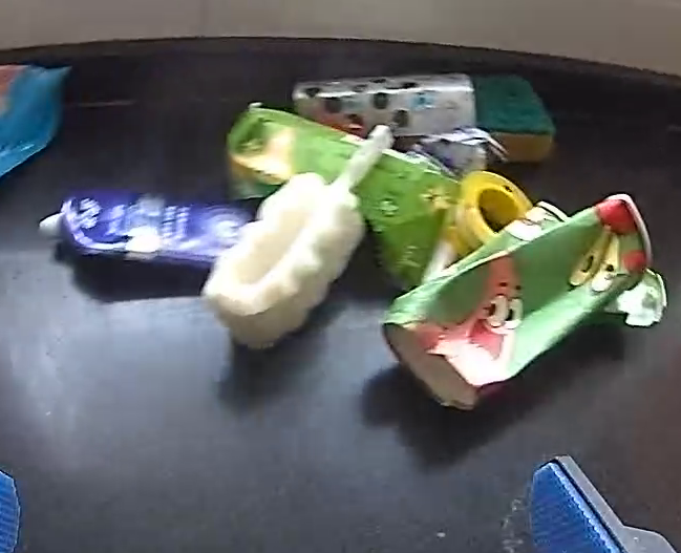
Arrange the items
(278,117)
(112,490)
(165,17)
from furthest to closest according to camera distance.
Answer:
1. (165,17)
2. (278,117)
3. (112,490)

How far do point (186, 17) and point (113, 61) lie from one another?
2.14 inches

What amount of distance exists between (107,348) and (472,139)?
222mm

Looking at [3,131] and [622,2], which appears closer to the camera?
[3,131]

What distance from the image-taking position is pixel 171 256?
0.310 m

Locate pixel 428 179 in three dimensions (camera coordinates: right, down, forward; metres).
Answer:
(0.043, -0.047, 0.309)

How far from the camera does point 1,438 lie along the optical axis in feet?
0.816

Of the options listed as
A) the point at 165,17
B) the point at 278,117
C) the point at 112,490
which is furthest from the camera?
the point at 165,17

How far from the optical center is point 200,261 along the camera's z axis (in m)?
0.314

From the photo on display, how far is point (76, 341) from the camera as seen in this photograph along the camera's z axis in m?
0.285

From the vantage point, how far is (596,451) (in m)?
0.281

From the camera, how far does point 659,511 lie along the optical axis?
0.865 feet

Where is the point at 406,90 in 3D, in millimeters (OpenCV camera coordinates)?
(40, -109, 369)

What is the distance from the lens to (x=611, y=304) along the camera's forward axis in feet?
0.999

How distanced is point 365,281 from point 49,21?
0.260 metres

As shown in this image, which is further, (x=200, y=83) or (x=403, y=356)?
(x=200, y=83)

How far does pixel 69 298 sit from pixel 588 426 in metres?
0.262

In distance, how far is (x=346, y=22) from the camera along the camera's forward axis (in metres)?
0.395

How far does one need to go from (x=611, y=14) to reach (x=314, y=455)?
0.356 meters

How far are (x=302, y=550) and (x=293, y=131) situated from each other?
0.200 m

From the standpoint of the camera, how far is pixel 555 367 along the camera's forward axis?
308 millimetres

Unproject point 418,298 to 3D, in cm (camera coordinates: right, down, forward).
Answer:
(3.2, 0.9, 26.4)
